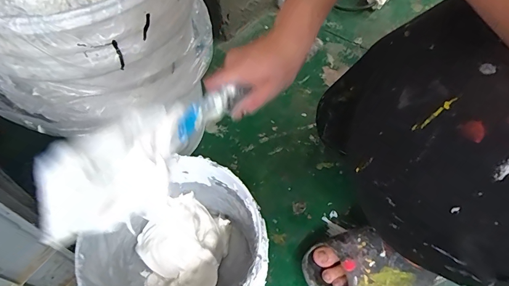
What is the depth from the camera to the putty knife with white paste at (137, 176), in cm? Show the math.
Opposite edges: (32, 173), (250, 87)
True span across the view: about 20.7 cm
Span in pixels = sqrt((250 - 32)^2 + (173 - 87)^2) = 234 px
Focal length: about 350 px
Distance from the camera = focal length * true span / span in pixels = 350 * 20.7 / 234 = 31.0 cm
